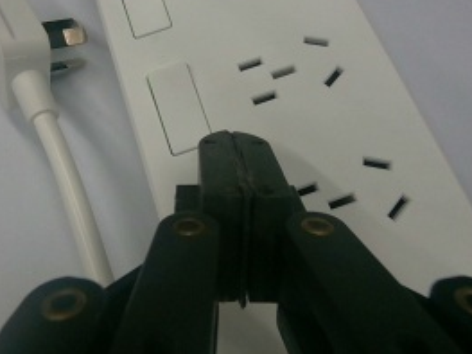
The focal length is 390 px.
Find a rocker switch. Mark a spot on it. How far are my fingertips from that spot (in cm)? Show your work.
Where the fingertips would meet: at (227, 164), depth ≈ 11.2 cm
Rocker switch: at (176, 108), depth ≈ 12.5 cm
Forward = object depth − fingertip depth = 12.5 − 11.2 = 1.3 cm
Right of the fingertips ≈ -1.5 cm
Down from the fingertips ≈ -1.7 cm
Distance = √(forward² + right² + down²) = √(1.3² + (-1.5)² + (-1.7)²) = 2.6 cm
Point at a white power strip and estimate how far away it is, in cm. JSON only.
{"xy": [320, 96], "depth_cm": 12.2}
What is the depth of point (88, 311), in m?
0.056
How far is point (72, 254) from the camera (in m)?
0.138
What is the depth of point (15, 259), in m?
0.139
